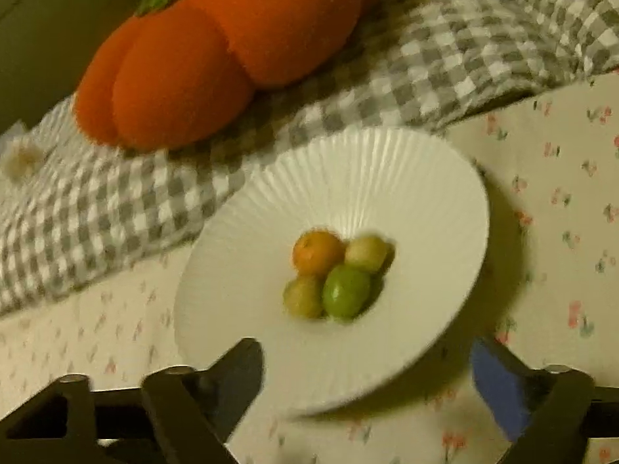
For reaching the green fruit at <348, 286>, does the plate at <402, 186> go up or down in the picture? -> down
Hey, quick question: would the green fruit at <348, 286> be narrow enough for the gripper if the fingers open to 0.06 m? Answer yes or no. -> yes
